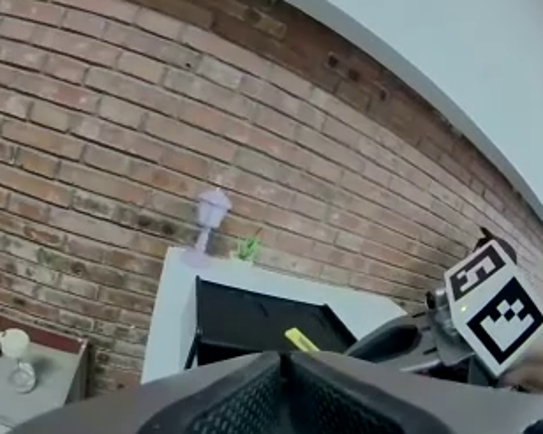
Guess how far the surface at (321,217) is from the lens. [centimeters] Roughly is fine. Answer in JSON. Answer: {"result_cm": 77}
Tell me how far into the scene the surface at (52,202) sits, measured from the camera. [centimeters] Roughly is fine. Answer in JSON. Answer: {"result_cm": 55}
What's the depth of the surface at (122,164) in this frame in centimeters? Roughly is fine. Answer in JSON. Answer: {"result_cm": 59}
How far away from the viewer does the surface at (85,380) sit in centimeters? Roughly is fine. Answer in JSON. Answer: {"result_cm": 64}
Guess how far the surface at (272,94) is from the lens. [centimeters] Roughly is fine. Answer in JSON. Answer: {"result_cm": 65}
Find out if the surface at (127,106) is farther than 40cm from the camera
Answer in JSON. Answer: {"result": true}
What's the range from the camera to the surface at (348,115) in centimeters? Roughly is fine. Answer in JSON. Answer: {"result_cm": 72}
